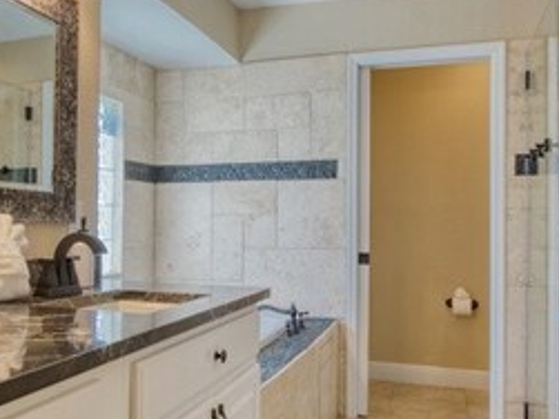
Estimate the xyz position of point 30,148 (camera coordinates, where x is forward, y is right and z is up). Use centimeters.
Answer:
(179, -78, 19)

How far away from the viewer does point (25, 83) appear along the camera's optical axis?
69.0 inches

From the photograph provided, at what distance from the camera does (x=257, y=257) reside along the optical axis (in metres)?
3.73

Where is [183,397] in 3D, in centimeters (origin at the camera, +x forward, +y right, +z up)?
(134, -22, -43)

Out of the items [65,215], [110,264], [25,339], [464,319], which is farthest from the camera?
[464,319]

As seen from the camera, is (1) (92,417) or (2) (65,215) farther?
(2) (65,215)

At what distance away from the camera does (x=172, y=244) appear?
12.5 feet

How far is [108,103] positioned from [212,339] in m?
2.24

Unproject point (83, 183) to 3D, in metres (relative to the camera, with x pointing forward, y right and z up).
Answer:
(2.07, -0.70, 0.09)

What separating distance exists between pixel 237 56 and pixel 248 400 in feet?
8.02

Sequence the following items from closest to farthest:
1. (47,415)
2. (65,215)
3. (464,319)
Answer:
(47,415) < (65,215) < (464,319)

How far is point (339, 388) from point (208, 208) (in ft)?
4.34

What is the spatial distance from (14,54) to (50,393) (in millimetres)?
1200

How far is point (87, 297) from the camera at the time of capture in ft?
5.70

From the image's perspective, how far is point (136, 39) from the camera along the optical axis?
126 inches

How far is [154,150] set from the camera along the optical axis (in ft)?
12.6

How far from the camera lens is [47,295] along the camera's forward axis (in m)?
1.65

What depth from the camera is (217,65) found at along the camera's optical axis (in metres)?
3.79

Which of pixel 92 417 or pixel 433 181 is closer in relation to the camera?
pixel 92 417

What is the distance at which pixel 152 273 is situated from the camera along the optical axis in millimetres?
3816

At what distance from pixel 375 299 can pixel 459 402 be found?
883 millimetres

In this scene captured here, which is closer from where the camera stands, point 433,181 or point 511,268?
point 511,268

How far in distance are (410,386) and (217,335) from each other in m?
3.20
